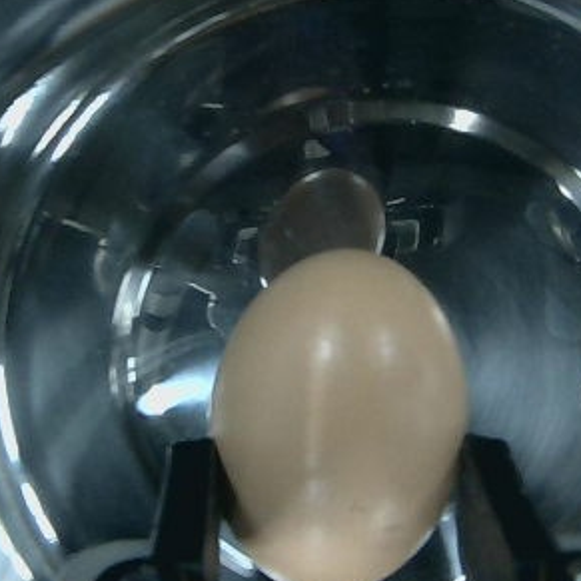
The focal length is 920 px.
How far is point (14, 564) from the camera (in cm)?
19.5
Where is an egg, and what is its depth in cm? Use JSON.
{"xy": [340, 412], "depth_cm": 14.6}
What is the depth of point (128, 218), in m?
0.217
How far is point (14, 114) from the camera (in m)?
0.179
